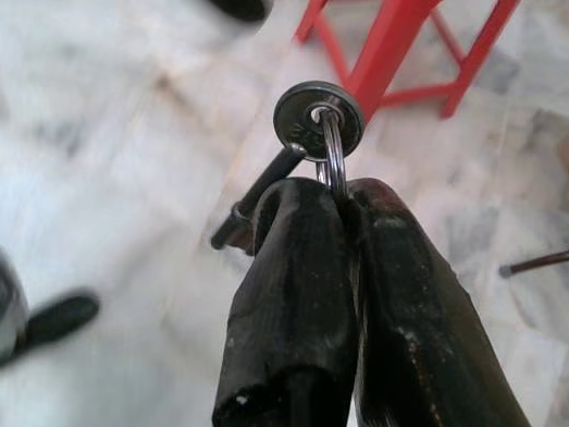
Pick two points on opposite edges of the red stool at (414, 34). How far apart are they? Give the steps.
Physical size ~ 46.0 cm
Edge pixels: (296, 34), (498, 34)
Apparent size = 498 - 296 = 202 px
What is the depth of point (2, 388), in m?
0.667
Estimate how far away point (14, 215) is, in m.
0.777
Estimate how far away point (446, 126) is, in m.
1.077
